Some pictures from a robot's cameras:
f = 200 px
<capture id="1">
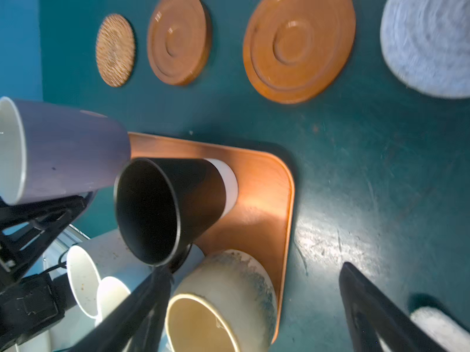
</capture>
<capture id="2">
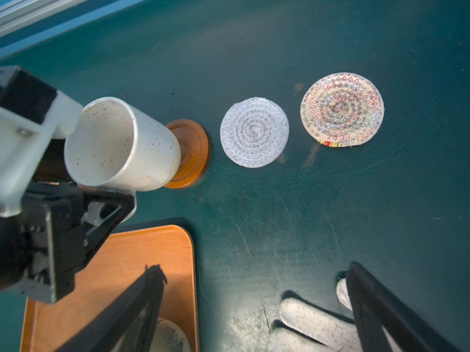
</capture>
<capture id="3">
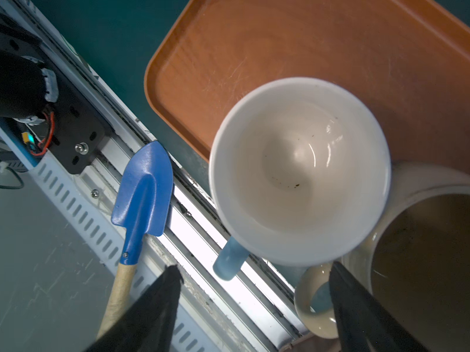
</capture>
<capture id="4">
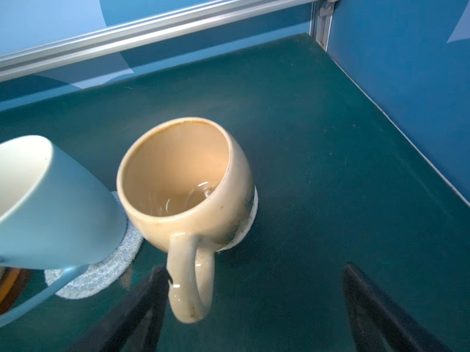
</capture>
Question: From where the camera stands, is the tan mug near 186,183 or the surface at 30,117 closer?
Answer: The tan mug near 186,183.

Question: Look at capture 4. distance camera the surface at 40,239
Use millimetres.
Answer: 152 mm.

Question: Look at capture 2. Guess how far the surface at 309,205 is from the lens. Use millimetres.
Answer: 260 mm.

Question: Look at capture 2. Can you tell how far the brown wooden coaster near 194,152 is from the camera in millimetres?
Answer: 319 mm.

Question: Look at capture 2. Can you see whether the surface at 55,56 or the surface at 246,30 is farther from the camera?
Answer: The surface at 55,56.

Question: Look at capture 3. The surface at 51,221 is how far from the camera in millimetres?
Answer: 258 mm.

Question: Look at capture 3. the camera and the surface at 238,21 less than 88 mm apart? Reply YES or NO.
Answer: NO.

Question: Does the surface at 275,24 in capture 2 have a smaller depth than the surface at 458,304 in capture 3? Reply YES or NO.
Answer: NO.

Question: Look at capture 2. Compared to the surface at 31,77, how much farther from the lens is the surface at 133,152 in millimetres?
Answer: 60 mm.

